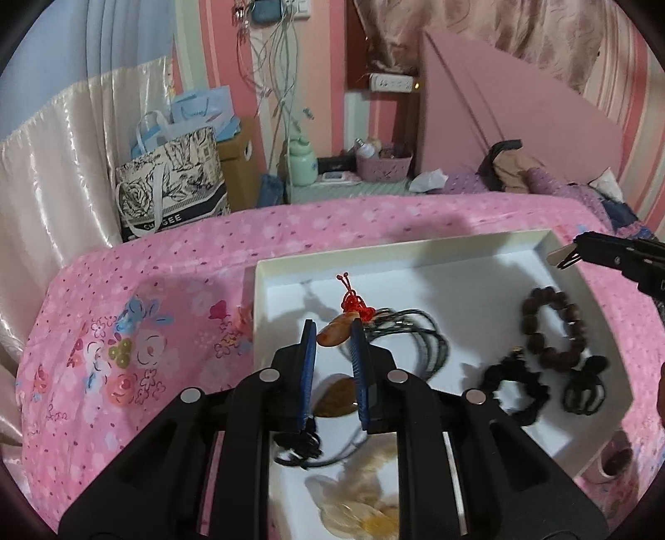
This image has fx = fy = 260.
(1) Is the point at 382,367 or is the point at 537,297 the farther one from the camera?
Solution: the point at 537,297
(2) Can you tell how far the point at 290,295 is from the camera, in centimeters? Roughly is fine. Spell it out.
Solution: twenty-one centimetres
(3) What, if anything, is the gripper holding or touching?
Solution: It seems to be holding a brown pendant with a red knotted cord between its blue-lined fingertips.
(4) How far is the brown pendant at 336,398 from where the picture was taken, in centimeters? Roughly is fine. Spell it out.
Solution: fifteen centimetres
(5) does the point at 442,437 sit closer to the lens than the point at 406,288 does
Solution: yes
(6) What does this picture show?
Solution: A black gripper reaches over a white tray of bracelets, cords and other small items on a pink patterned cloth, with bags, a pink basket and striped wallpaper in the background.
